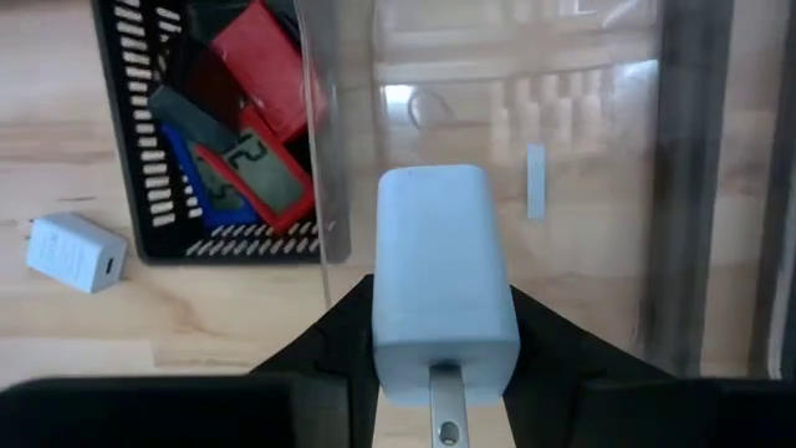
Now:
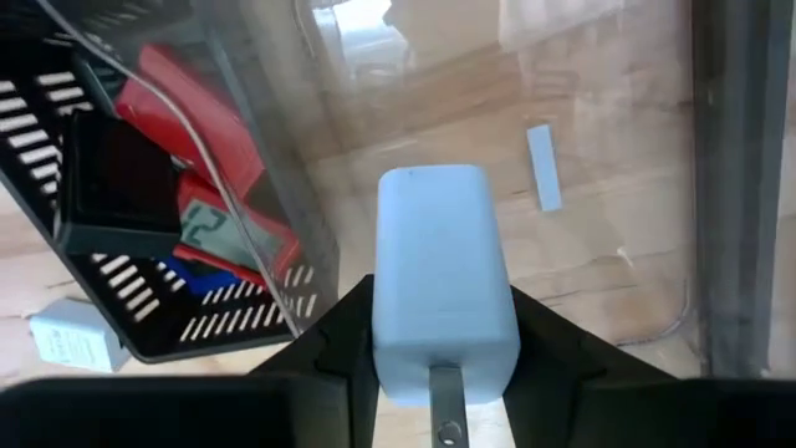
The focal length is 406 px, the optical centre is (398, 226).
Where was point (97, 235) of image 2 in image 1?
[179, 104]
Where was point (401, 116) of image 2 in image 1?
[430, 113]
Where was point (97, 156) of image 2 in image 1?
[193, 62]
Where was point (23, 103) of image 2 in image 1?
[140, 19]
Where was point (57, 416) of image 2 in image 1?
on the gripper
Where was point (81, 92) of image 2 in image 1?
[181, 31]
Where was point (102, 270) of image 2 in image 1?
[144, 169]
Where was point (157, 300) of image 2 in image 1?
[174, 216]
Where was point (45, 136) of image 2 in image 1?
[146, 48]
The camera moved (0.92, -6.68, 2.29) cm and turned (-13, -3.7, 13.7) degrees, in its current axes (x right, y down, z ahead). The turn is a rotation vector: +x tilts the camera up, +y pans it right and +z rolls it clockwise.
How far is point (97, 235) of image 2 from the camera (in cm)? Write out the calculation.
Match in image 1: (179, 104)
Lens distortion: small
Without the rotation = (179, 104) rotated by (13, 3.7, -13.7) degrees = (161, 60)
Parallax in y = 60 - 235 = -175 px
Pixels from centre = 60 - 226 = -166 px
Depth = (focal length * move down - pixels from centre * move ahead) / parallax = (406 * (-6.68) - (-166) * 2.29) / (-175) = (-2712.08 - (-380.14)) / (-175) = -2331.94 / (-175) = 13.3 cm
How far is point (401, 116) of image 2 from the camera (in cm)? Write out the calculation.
Match in image 1: (430, 113)
Lens distortion: small
Without the rotation = (430, 113) rotated by (13, 3.7, -13.7) degrees = (418, -3)
Parallax in y = -3 - 116 = -119 px
Pixels from centre = -3 - 226 = -229 px
Depth = (focal length * move down - pixels from centre * move ahead) / parallax = (406 * (-6.68) - (-229) * 2.29) / (-119) = (-2712.08 - (-524.41)) / (-119) = -2187.67 / (-119) = 18.4 cm
